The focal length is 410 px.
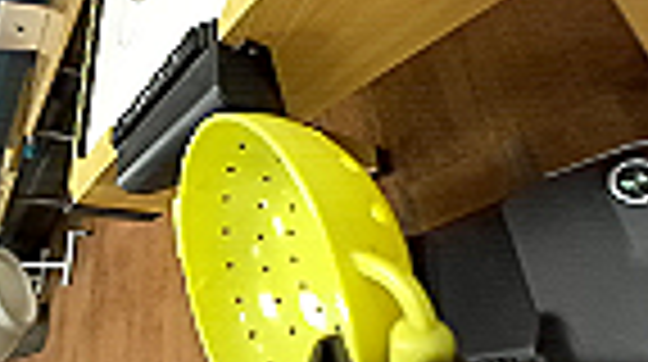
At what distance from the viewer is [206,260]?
0.220m

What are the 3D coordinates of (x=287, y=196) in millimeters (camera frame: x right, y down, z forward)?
(-20, 9, 227)

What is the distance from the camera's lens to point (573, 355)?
1.681 feet

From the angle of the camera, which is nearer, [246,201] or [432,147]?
[246,201]

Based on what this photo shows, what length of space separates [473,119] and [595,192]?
1.561 feet

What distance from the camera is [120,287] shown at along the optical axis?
265.9 cm

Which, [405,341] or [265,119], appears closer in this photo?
[405,341]

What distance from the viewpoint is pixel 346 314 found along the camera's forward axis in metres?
0.116

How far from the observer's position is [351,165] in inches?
6.66

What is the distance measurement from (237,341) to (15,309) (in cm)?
29.1

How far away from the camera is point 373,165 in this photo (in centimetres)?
111.9

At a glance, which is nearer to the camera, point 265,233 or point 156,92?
point 265,233

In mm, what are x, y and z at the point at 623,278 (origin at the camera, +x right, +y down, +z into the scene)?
(360, 118, 499)

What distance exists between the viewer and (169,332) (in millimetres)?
1991

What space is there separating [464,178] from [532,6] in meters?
0.418

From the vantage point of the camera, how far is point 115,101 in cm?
54.0

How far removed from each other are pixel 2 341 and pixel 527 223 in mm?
633
